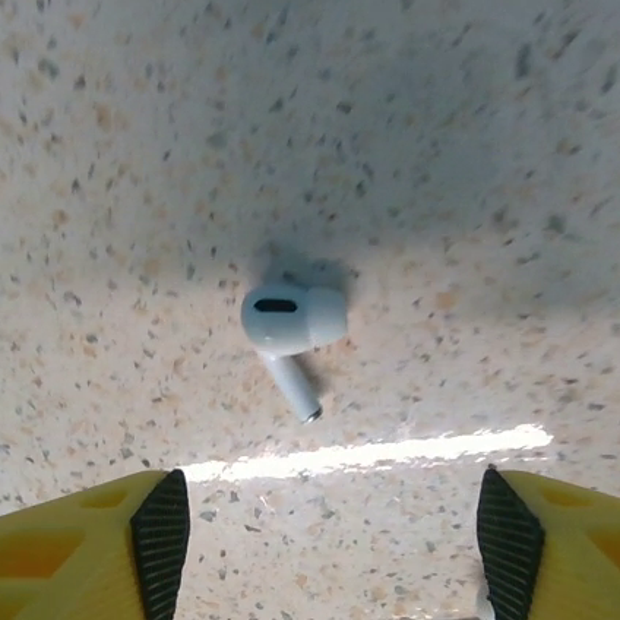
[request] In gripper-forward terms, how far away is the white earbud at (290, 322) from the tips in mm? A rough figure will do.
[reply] 35
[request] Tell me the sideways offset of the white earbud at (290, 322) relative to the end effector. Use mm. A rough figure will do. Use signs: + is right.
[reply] -8
